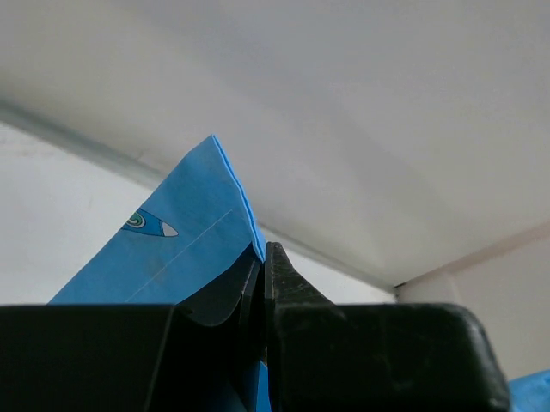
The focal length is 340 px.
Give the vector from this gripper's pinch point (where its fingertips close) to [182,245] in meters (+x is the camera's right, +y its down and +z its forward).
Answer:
(-0.041, 0.001, 0.015)

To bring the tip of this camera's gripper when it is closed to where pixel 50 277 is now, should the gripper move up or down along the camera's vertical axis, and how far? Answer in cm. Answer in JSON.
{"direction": "down", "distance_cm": 6.2}

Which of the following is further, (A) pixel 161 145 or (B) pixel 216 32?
(A) pixel 161 145

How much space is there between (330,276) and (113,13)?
641 mm

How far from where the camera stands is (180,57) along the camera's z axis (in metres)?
0.404

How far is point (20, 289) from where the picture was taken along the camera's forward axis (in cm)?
36.3

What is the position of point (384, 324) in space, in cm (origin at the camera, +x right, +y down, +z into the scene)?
(1.0, 1.1, 3.2)

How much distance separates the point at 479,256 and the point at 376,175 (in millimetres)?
463

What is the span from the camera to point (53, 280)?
39.0 cm

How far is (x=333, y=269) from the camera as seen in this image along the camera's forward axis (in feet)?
2.664

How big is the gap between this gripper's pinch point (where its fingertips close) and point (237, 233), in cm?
1.5

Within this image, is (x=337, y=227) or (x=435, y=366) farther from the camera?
(x=337, y=227)

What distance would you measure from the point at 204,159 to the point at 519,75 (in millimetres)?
476

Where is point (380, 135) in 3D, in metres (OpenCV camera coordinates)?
(0.159, -0.117, 0.519)

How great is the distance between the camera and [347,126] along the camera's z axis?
50.2cm

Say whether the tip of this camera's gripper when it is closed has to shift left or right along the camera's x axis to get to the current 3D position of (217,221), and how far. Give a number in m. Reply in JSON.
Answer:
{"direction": "left", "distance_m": 0.022}

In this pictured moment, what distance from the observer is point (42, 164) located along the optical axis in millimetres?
444

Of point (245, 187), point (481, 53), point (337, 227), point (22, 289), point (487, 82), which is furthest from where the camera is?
point (337, 227)

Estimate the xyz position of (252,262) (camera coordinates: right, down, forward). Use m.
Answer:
(-0.008, 0.017, 0.113)

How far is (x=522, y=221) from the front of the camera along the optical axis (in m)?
0.749

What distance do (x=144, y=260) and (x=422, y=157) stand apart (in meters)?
0.516

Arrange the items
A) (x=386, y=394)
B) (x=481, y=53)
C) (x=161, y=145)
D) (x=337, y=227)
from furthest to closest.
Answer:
(x=337, y=227) > (x=161, y=145) > (x=481, y=53) > (x=386, y=394)

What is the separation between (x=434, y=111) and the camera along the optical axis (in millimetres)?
482

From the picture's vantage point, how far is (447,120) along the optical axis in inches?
19.57

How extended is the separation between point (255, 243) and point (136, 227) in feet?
0.244

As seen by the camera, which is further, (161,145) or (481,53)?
(161,145)

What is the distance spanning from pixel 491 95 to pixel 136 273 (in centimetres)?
51.3
